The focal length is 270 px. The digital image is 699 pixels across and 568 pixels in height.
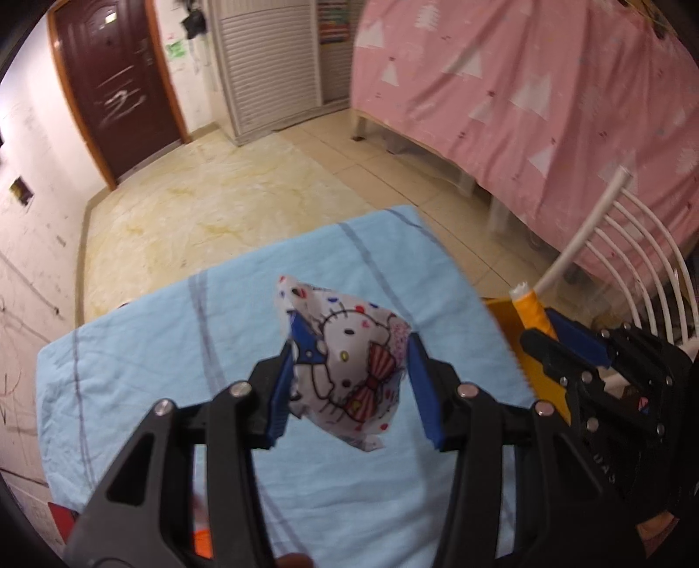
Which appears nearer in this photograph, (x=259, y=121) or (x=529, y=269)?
(x=529, y=269)

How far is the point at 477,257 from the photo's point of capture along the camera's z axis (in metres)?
1.21

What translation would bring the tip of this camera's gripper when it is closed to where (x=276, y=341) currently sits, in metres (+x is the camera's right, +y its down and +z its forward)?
(-0.063, 0.019, 0.078)

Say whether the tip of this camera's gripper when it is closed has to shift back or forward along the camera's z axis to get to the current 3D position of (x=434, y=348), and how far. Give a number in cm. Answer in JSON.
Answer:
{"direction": "forward", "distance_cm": 7.6}

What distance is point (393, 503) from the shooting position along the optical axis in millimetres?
137

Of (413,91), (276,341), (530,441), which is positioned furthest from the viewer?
(413,91)

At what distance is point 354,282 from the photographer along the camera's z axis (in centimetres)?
23.9

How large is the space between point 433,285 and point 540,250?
52.27 inches

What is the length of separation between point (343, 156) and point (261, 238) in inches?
31.67

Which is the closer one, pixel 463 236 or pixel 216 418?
pixel 216 418

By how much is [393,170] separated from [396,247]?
1452 millimetres

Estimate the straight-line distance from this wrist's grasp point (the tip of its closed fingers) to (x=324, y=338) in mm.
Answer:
46

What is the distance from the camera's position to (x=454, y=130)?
1.12 meters

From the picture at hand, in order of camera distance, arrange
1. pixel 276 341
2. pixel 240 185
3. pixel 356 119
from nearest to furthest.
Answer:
pixel 276 341 → pixel 240 185 → pixel 356 119

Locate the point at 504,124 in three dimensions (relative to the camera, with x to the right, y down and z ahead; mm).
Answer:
(670, -672, 919)

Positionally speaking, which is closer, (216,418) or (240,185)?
(216,418)

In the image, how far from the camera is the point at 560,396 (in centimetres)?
30.2

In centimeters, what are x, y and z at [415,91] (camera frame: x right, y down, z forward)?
(32.5, -96.5, 115.0)

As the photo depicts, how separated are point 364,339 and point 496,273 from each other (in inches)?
49.58

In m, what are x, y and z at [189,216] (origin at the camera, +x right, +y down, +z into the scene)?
(-0.975, -0.355, 1.361)

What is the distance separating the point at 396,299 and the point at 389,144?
5.564ft

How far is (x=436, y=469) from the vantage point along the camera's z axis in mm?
152

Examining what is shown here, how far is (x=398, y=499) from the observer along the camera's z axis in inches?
5.50

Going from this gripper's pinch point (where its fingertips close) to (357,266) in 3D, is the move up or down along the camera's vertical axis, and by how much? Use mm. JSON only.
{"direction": "up", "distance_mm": 43}

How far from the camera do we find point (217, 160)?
1.67m

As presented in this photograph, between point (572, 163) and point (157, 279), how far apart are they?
6.593ft

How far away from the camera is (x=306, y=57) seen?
151.1 centimetres
